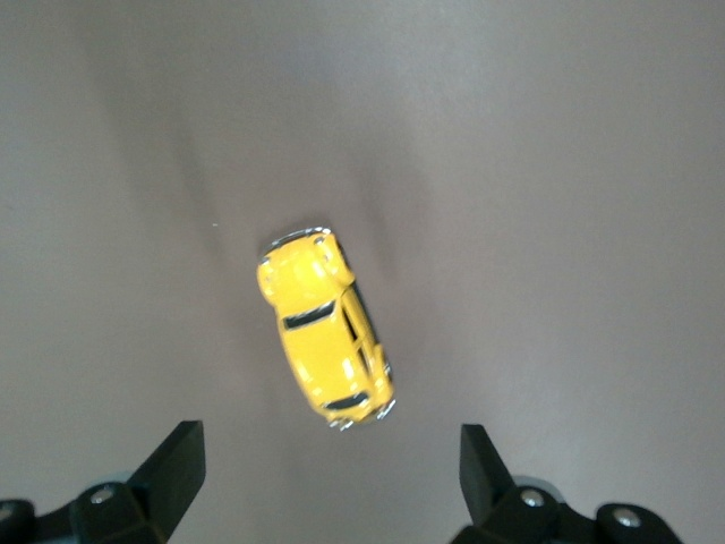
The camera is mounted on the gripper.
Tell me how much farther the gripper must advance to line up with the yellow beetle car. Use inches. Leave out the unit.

2.3

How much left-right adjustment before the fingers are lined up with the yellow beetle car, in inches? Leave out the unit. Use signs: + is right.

-0.3

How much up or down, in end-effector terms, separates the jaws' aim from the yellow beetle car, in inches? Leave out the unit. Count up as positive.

0.8

